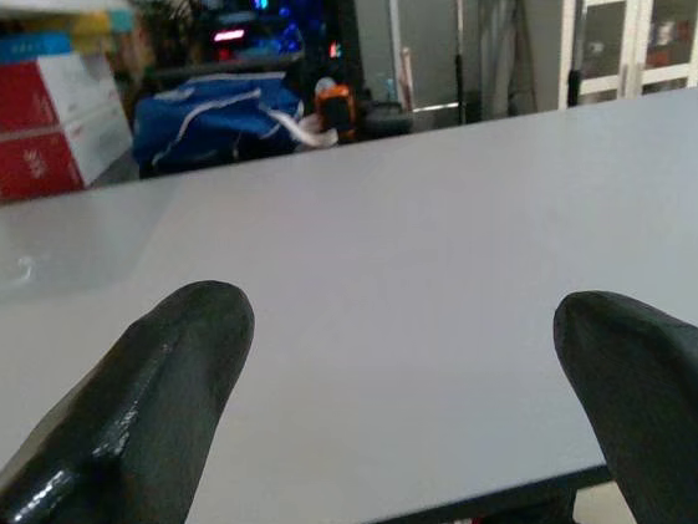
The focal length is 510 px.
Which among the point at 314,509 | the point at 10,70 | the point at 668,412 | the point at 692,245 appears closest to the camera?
the point at 668,412

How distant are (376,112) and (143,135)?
0.424 meters

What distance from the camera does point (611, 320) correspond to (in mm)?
82

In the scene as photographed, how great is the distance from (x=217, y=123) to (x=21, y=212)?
0.332 meters

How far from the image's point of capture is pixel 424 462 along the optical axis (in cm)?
25.5

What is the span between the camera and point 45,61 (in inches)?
33.05

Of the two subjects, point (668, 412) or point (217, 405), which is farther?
point (217, 405)

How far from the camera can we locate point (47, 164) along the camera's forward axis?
34.12 inches

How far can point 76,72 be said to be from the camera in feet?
3.098

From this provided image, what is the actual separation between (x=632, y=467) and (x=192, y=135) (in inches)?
36.68

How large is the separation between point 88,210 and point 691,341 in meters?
0.800

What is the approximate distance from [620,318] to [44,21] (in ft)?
3.587

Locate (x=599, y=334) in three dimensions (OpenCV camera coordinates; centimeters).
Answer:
(4.3, 1.2, 8.6)

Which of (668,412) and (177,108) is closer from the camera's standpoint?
(668,412)

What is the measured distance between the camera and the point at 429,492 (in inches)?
9.42

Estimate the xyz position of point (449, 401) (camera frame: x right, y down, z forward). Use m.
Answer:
(0.058, 0.080, 0.289)

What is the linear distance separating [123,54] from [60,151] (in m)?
0.455

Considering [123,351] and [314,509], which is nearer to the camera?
[123,351]

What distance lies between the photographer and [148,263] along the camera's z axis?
1.664ft

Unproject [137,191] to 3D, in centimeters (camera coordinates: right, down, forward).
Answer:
(-32.5, -10.9, 78.8)

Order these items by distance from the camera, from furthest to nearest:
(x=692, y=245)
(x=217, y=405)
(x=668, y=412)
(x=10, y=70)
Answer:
(x=10, y=70), (x=692, y=245), (x=217, y=405), (x=668, y=412)

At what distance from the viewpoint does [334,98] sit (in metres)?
0.943

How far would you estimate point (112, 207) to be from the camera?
2.440 ft
